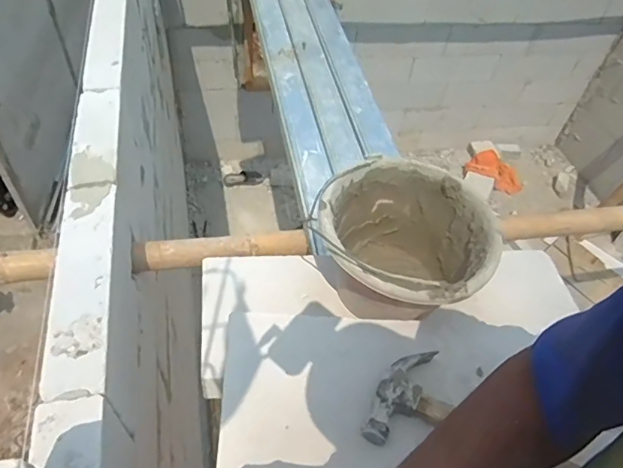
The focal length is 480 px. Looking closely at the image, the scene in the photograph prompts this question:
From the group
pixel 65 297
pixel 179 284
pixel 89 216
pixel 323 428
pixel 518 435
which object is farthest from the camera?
pixel 179 284

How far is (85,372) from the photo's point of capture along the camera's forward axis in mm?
582

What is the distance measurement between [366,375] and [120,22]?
3.197 ft

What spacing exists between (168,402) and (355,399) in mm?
765

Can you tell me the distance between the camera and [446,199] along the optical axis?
2.369 ft

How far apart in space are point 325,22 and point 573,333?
135.6 centimetres

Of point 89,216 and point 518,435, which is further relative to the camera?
point 89,216

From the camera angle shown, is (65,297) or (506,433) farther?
(65,297)

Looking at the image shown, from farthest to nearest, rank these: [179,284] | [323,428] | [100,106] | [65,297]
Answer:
[179,284], [100,106], [65,297], [323,428]

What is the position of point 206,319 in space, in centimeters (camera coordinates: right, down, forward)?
(-15.3, 12.4, 70.0)

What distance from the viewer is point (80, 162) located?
816 mm

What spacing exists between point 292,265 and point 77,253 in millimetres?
322

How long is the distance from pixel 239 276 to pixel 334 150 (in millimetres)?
470

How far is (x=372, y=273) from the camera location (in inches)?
22.76

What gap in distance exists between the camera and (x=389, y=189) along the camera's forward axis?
758 mm

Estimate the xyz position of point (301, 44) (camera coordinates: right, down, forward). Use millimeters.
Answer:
(-28, -539, 1373)

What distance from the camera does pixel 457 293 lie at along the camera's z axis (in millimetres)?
573

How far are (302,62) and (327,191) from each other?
0.782 meters

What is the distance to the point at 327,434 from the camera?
53.9 cm

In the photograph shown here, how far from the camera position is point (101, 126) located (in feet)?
2.865

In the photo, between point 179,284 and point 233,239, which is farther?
point 179,284

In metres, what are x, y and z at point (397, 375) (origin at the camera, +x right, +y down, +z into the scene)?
(0.099, 0.164, 0.559)

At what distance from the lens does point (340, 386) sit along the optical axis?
0.575m
